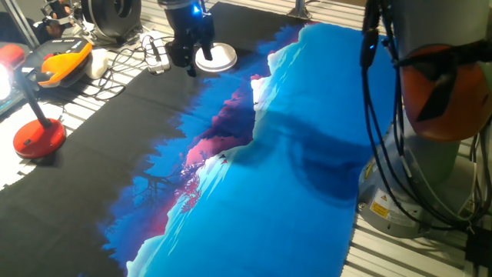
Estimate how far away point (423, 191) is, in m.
0.663
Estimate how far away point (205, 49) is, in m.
0.837
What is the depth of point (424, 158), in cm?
65.1
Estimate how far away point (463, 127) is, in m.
0.484
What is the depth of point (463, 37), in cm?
44.9
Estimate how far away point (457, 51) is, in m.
0.455
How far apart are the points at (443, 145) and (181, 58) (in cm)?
52.1
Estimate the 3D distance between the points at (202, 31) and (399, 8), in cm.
42.5
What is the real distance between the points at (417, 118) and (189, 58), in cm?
48.0
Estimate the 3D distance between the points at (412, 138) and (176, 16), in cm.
49.1
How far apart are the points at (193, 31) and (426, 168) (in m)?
0.540
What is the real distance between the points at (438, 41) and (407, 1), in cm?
6.7
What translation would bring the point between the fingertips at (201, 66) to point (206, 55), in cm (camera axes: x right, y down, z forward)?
1.2, -3.0, 1.0
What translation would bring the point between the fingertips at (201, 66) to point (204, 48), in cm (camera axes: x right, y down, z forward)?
0.8, -4.3, -0.3
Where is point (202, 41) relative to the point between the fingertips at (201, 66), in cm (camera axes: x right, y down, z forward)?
0.5, -5.5, -1.3
